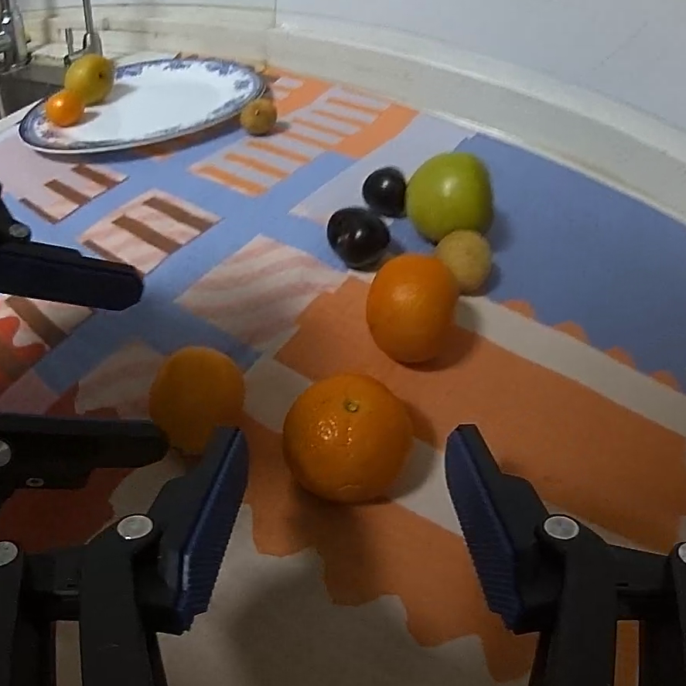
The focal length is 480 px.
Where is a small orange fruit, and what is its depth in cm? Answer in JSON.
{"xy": [346, 429], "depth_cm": 13.3}
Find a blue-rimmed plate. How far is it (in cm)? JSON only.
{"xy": [169, 97], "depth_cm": 37.8}
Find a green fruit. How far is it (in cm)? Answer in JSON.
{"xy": [448, 188], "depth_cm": 22.0}
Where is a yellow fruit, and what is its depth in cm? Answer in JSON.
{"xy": [92, 76], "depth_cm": 34.6}
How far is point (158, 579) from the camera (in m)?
0.067
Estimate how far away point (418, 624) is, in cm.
11.9
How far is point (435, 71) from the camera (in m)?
0.369
